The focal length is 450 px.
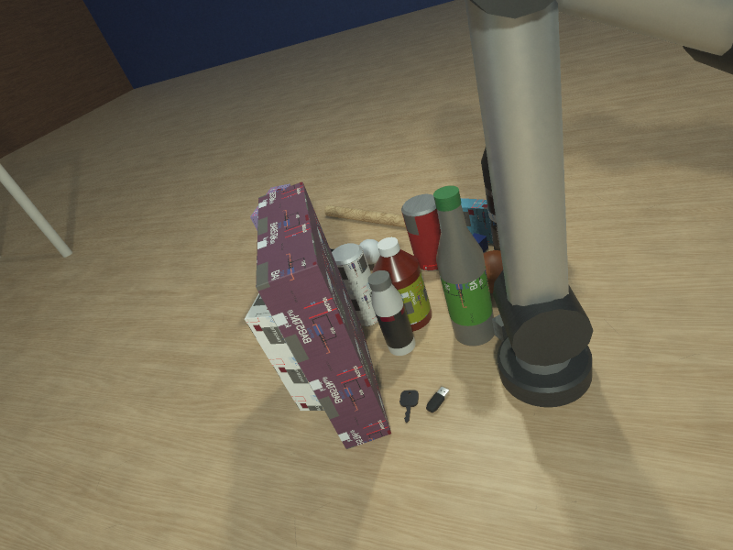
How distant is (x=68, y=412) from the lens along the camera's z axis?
0.782 metres

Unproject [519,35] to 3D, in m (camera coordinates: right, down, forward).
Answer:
(0.107, -0.168, 0.318)

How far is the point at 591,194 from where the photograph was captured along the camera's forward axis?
844mm

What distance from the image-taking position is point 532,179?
1.255 ft

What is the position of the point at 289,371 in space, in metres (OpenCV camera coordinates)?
(-0.099, 0.124, 0.583)

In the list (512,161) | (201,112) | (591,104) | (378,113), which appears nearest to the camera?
(512,161)

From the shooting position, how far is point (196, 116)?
244.0 cm

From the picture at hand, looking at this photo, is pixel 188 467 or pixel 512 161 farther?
pixel 188 467

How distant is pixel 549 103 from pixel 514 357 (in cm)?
31.9

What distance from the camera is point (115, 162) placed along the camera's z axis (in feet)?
7.029

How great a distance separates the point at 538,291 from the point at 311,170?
1.004m

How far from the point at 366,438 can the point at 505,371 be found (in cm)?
18.9

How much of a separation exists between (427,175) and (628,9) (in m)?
0.785

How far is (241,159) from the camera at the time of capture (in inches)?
64.12

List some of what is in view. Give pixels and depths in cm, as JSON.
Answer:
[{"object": "can", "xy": [356, 280], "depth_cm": 67.7}, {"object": "bottle", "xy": [463, 272], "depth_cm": 56.3}, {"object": "ball", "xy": [370, 250], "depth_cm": 83.9}]

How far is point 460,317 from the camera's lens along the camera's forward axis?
613 mm

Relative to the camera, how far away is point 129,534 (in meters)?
0.561

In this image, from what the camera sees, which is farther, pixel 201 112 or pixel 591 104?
pixel 201 112
